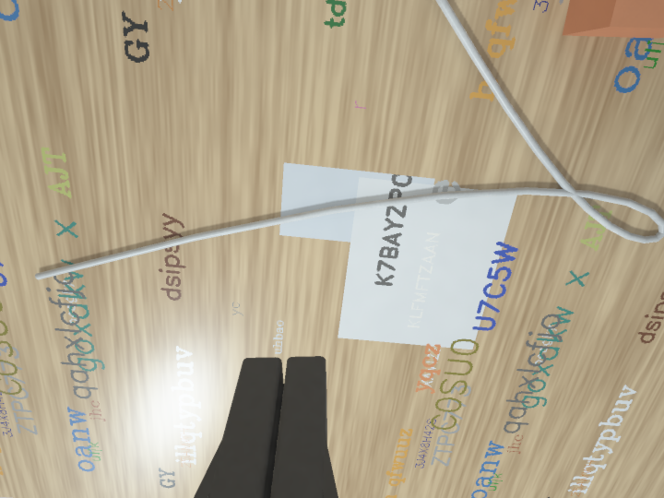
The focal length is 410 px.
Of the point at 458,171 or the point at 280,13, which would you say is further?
the point at 458,171

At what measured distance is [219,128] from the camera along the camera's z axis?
16.1 cm

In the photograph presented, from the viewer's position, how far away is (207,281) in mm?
188

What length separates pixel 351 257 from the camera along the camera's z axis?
0.183 m

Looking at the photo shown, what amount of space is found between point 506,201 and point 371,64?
80 millimetres

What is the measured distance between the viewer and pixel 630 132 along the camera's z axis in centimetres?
16.2

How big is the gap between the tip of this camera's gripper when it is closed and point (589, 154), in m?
0.152

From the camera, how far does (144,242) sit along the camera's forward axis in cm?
18.0

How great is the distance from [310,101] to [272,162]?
2.8 centimetres

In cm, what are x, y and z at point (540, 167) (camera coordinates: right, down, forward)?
(8.6, -3.3, 16.7)

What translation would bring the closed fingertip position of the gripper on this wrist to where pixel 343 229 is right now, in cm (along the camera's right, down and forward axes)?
(1.5, -3.8, 8.6)

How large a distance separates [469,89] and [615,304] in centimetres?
12.4

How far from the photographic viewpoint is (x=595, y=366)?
206mm

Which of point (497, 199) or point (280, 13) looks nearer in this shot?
point (280, 13)

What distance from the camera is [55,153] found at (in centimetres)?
16.5

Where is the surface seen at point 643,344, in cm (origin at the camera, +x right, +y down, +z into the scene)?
(15.3, 4.7, 20.1)

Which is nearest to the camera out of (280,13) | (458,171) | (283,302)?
(280,13)

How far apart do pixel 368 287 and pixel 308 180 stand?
0.057 metres

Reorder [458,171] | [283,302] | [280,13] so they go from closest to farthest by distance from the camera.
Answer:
1. [280,13]
2. [458,171]
3. [283,302]

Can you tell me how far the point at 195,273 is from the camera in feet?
0.611

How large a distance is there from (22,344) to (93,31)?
0.152m

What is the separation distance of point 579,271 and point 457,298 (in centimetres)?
5.5

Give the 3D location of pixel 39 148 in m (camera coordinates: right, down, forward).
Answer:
(-0.118, -0.041, 0.164)

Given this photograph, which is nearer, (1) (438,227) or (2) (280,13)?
(2) (280,13)

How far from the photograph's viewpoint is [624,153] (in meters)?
0.165
